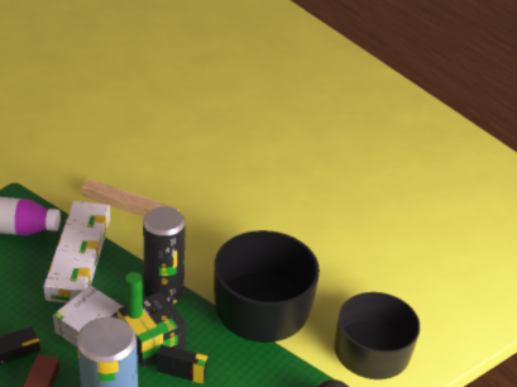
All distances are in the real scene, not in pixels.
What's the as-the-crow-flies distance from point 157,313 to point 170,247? Roughly 3.3 inches.
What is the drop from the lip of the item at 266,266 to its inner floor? Roughly 2.8 inches.
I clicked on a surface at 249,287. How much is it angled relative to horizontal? Roughly 0 deg.
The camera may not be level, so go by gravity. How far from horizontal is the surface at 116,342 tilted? Roughly 0 deg.
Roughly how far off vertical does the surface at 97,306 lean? Roughly 90 deg.
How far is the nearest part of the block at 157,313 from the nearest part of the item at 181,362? Roughly 0.2 inches.
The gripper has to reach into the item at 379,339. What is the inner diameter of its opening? Roughly 3.8 inches.
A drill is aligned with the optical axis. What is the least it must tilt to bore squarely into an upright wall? Roughly 40 deg.
